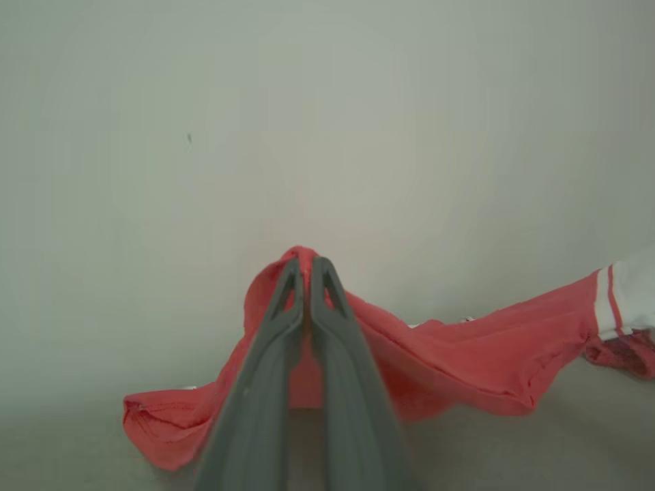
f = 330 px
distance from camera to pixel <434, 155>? approx. 55.2 centimeters
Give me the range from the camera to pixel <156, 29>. approx. 34.3 centimeters
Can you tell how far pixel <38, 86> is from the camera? approx. 31.2 centimeters
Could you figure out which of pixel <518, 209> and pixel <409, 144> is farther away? pixel <518, 209>
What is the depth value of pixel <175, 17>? approx. 34.8 centimeters
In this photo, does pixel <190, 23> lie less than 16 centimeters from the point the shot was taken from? nope
